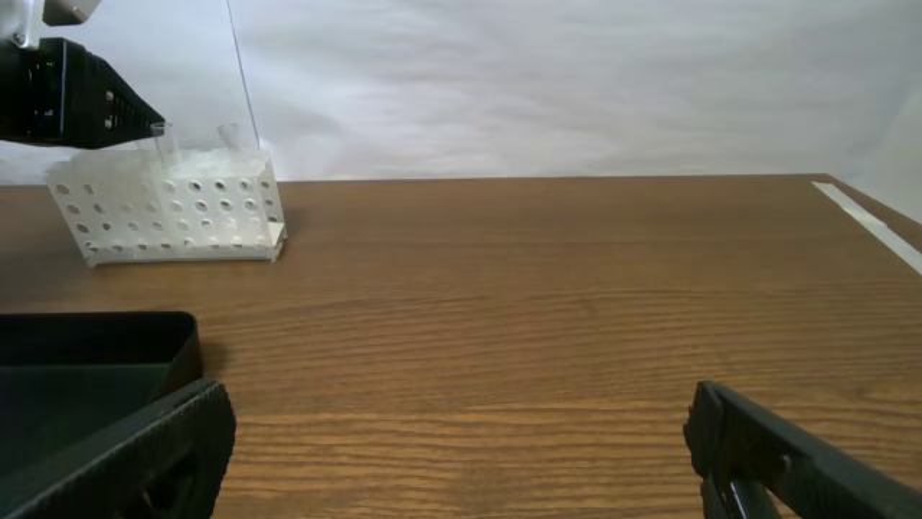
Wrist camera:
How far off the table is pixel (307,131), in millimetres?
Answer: 65
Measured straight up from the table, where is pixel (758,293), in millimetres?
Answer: 0
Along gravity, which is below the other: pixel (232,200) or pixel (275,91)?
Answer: pixel (232,200)
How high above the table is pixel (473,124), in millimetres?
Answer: 72
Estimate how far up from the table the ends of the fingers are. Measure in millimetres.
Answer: 168
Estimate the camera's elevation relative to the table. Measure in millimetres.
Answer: 246
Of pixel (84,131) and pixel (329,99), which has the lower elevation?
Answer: pixel (329,99)
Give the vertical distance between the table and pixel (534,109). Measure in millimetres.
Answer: 89
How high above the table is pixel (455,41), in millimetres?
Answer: 168
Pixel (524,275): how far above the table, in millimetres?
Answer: 0
